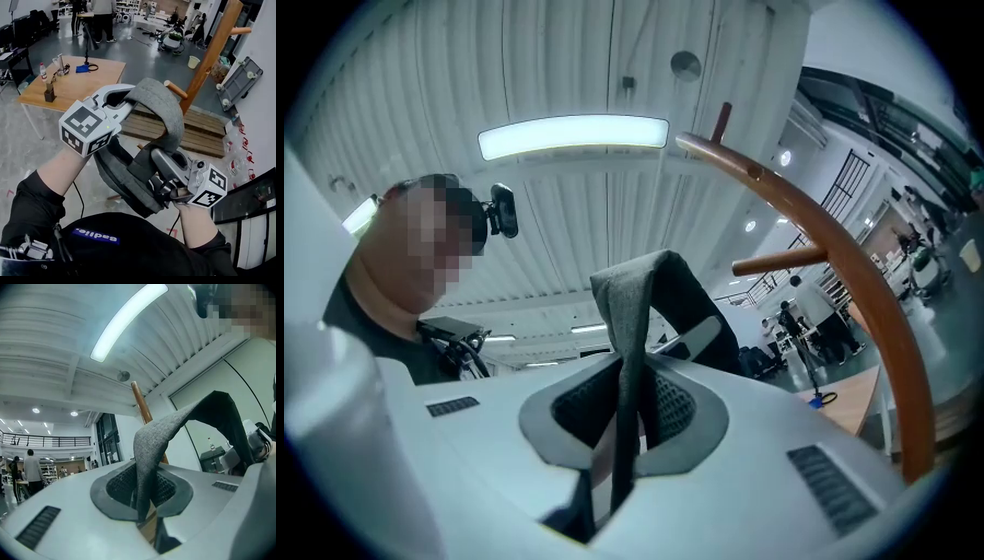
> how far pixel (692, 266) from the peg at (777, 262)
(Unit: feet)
Roughly 8.5 ft in a straight line.
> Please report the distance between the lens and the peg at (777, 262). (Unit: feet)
That's 0.4 ft.
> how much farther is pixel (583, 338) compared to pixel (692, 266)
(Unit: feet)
Something like 4.1 ft.
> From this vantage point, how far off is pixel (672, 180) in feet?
Depth: 4.9 ft.
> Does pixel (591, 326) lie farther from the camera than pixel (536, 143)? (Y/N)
Y
